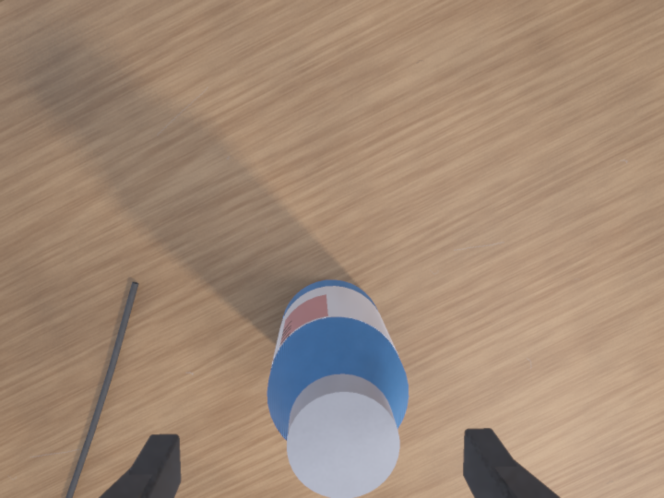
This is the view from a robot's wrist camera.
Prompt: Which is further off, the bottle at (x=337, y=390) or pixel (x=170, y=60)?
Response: Looks like pixel (x=170, y=60).

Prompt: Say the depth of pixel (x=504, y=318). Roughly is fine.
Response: The camera is 26 cm from pixel (x=504, y=318).

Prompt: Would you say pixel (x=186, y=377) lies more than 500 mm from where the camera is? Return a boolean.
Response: false

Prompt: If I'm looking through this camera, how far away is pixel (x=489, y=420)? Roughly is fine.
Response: I'd say 27 cm.

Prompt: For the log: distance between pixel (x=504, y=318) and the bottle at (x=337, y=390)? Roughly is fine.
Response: Somewhere around 14 cm.

